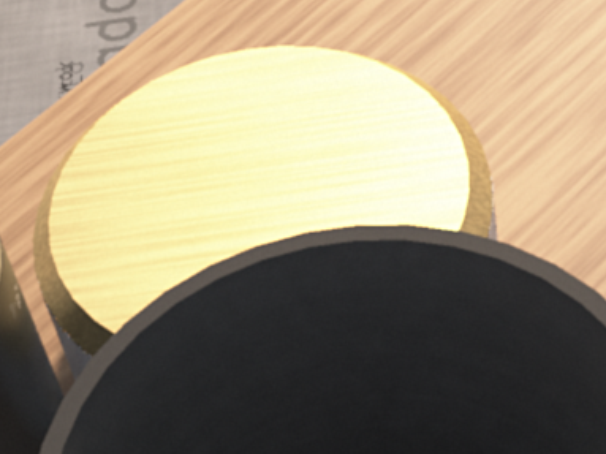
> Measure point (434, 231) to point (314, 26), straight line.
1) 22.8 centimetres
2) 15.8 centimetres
2)
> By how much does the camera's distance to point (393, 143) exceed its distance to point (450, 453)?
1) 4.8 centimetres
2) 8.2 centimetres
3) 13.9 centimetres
1)
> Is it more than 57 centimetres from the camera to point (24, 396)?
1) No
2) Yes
1)
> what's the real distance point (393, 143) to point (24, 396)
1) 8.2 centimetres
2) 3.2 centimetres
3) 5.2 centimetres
1)
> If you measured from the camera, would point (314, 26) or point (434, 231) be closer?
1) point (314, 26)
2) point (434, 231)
2)
